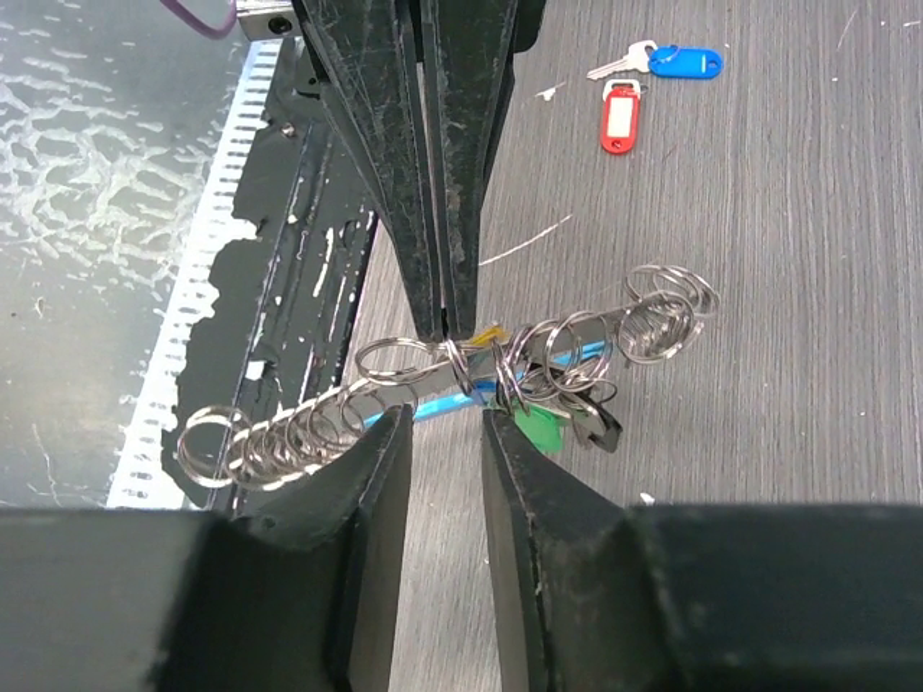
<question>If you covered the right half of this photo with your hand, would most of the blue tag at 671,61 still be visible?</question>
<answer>No</answer>
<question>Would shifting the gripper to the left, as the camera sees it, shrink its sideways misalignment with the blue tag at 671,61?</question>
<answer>No</answer>
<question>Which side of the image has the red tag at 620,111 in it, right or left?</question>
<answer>Right</answer>
